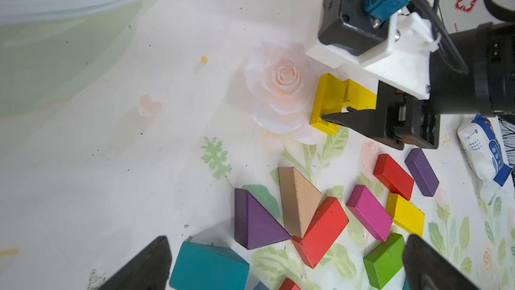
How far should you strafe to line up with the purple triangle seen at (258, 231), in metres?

left 0.025 metres

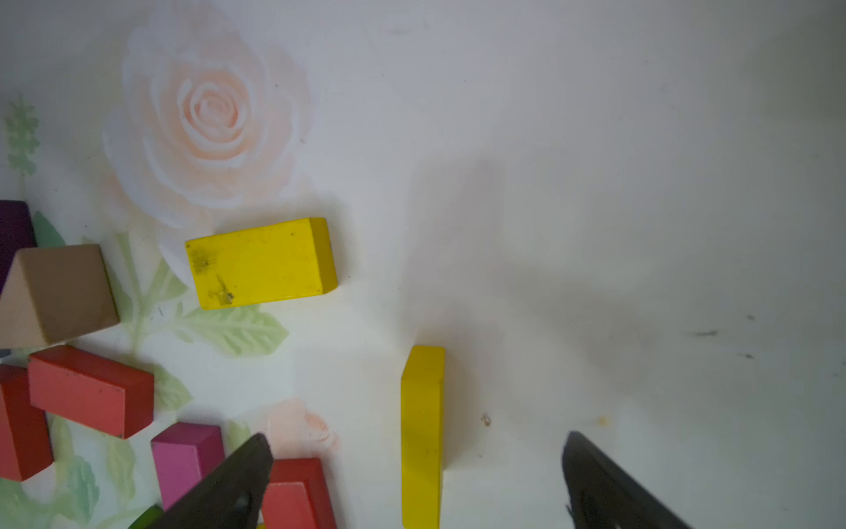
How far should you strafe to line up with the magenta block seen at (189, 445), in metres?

left 0.116 metres

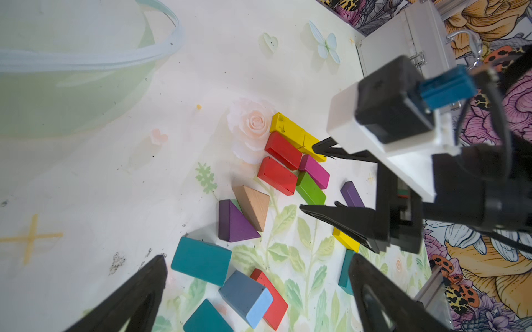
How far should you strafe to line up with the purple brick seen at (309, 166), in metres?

right 0.081 metres

